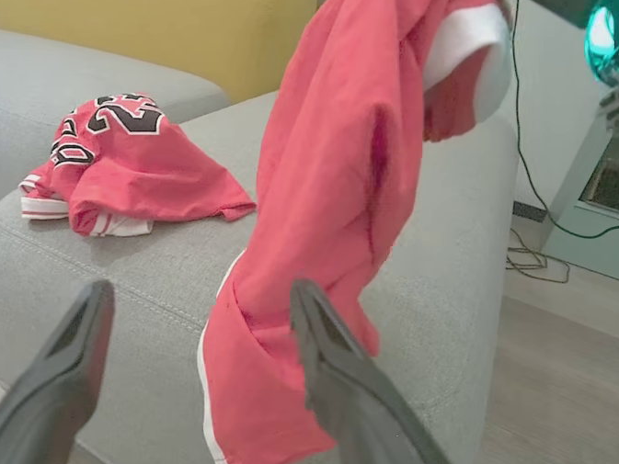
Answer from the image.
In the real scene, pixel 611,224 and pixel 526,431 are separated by 80.0 cm, point to point.
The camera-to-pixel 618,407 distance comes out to 93.6 cm.
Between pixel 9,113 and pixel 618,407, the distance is 126.1 cm.
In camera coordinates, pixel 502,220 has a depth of 67.1 cm.
